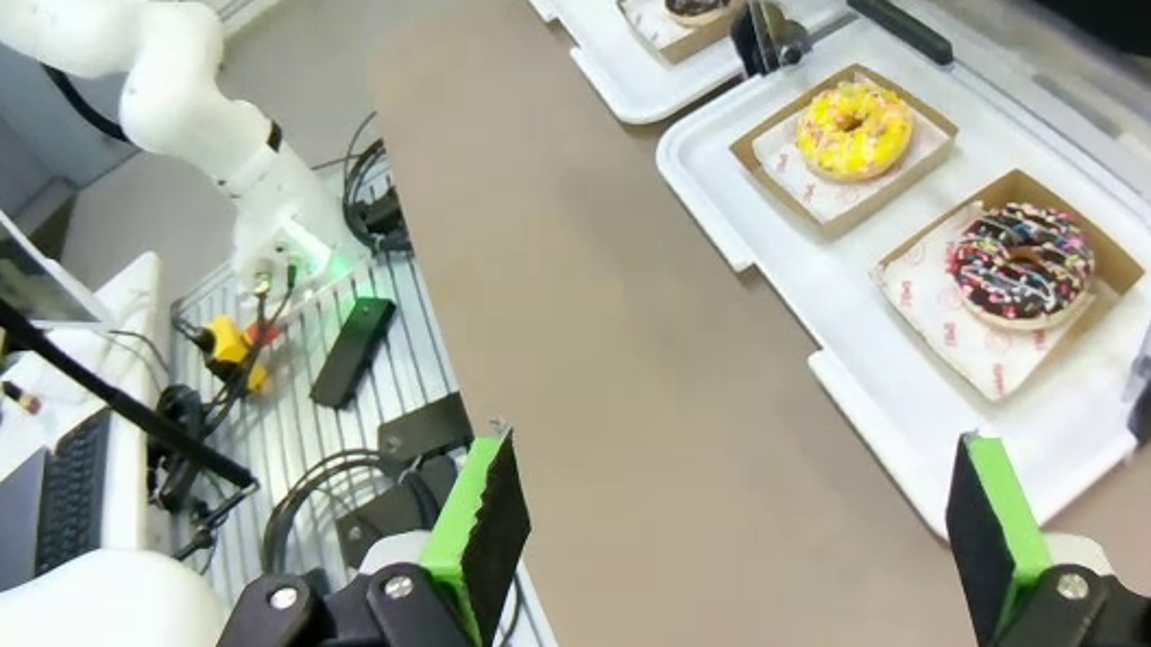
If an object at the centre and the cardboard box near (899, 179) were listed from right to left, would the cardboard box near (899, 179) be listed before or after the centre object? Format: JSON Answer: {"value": "before"}
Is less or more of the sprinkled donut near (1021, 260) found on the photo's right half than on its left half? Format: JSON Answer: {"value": "more"}
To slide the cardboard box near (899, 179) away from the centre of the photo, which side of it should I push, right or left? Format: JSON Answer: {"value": "left"}
